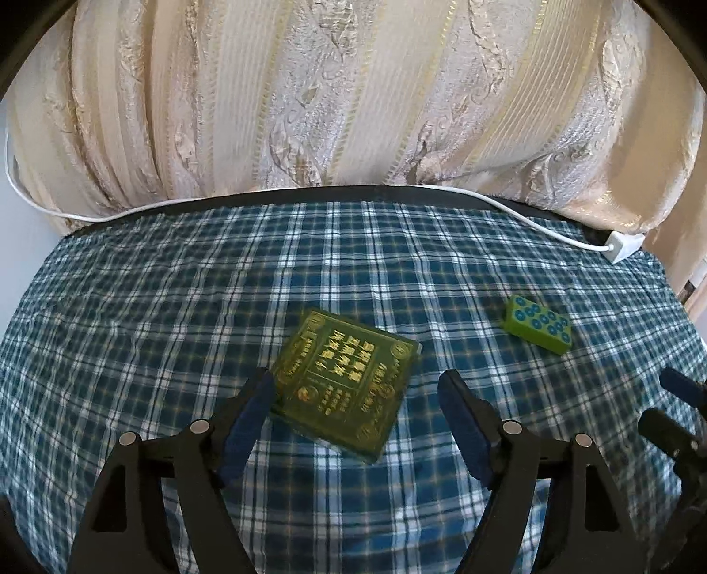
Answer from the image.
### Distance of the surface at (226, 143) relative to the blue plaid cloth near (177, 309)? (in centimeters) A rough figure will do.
20 centimeters.

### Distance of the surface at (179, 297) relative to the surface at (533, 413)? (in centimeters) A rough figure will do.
28 centimeters.

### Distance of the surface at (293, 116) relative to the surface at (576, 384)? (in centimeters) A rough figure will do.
37 centimeters.

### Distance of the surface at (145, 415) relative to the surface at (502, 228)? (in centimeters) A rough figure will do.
39 centimeters.

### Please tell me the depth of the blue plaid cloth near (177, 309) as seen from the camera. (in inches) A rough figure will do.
7 inches.

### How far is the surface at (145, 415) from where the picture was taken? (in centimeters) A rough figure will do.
13 centimeters.

